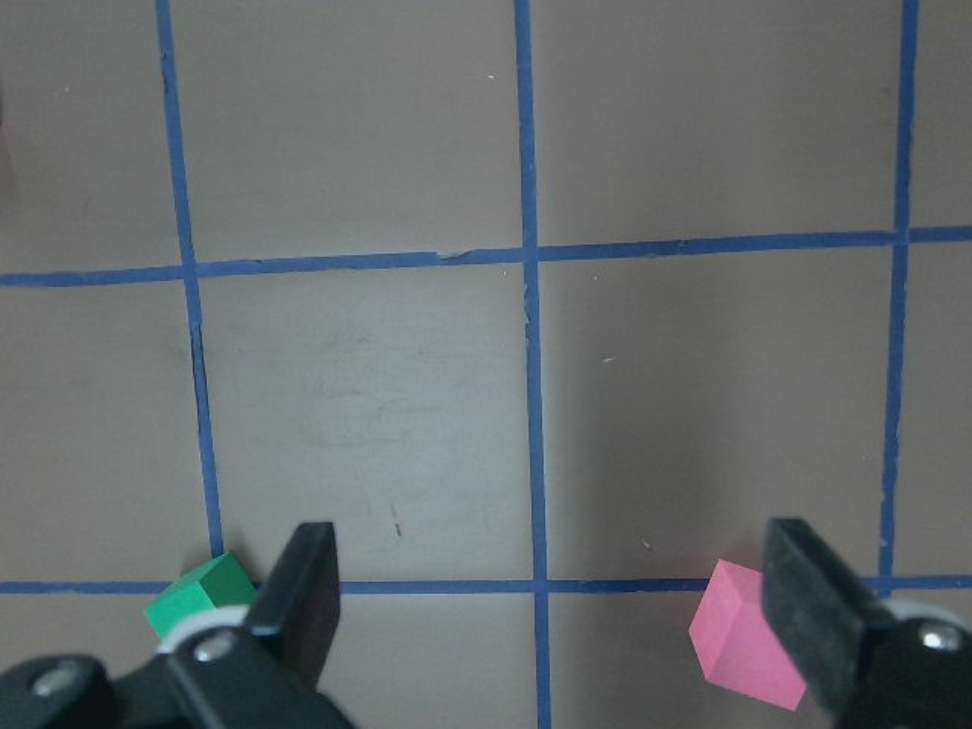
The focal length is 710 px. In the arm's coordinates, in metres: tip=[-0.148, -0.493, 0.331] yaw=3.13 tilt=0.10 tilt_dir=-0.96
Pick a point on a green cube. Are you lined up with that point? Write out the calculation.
Green cube: pixel (217, 583)
Going straight down, the gripper lands at: (554, 357)
Offset right in the picture ≈ -0.238 m
Offset up in the picture ≈ -0.156 m
Picture right, in the arm's axes = (cos(yaw), sin(yaw)) = (cos(3.13), sin(3.13)) = (-1.000, 0.012)
Picture up, in the arm's axes = (-sin(yaw), cos(yaw)) = (-0.012, -1.000)
Move = offset right × picture right + offset up × picture up = -0.238 × (-1.000, 0.012) + (-0.156) × (-0.012, -1.000) = (0.240, 0.153) m
Goal = tip + move = (-0.148, -0.493) + (0.240, 0.153) = (0.092, -0.340) m
Length of the move = √(0.240² + 0.153²) = 0.285 m
Lined up (within 0.02 m)? 0.285 ≥ 0.02, so no
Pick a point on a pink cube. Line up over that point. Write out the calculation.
Pink cube: pixel (744, 659)
Going straight down, the gripper lands at: (554, 357)
Offset right in the picture ≈ 0.117 m
Offset up in the picture ≈ -0.187 m
Picture right, in the arm's axes = (cos(yaw), sin(yaw)) = (cos(3.13), sin(3.13)) = (-1.000, 0.012)
Picture up, in the arm's axes = (-sin(yaw), cos(yaw)) = (-0.012, -1.000)
Move = offset right × picture right + offset up × picture up = 0.117 × (-1.000, 0.012) + (-0.187) × (-0.012, -1.000) = (-0.115, 0.188) m
Goal = tip + move = (-0.148, -0.493) + (-0.115, 0.188) = (-0.263, -0.305) m
Length of the move = √((-0.115)² + 0.188²) = 0.220 m
Lined up already (within 0.02 m)? 0.220 ≥ 0.02, so no
